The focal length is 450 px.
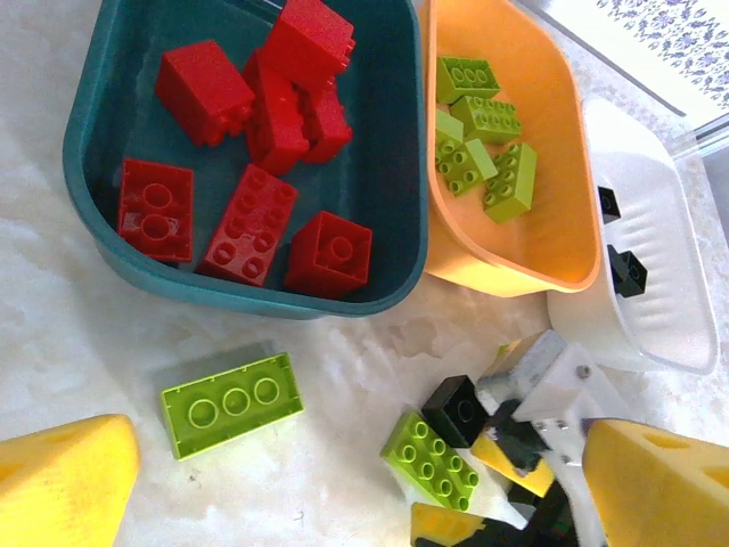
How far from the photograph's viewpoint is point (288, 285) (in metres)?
0.249

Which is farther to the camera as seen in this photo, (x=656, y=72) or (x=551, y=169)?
(x=656, y=72)

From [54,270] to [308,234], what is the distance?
119 mm

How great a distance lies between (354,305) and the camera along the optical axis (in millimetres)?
199

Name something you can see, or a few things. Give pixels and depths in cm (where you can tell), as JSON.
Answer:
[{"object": "teal container", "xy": [103, 217]}, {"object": "upturned lime-green lego", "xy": [231, 401], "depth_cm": 21.5}]

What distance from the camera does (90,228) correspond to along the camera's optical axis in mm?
153

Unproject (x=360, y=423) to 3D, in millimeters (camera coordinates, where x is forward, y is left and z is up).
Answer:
(258, -2, -84)

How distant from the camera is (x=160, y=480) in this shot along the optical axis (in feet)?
0.649

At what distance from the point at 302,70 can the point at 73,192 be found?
14.7 cm

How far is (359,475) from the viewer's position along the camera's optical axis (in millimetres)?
248

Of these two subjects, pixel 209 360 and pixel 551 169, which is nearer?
pixel 209 360

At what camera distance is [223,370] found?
0.227 meters

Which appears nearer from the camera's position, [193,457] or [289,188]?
[193,457]

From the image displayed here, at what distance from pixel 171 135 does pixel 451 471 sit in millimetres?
252

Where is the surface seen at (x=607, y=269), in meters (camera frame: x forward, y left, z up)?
(0.323, -0.182, 0.006)

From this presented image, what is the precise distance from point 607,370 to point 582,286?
0.147m

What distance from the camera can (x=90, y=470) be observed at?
0.261 feet

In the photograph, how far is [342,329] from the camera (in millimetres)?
270
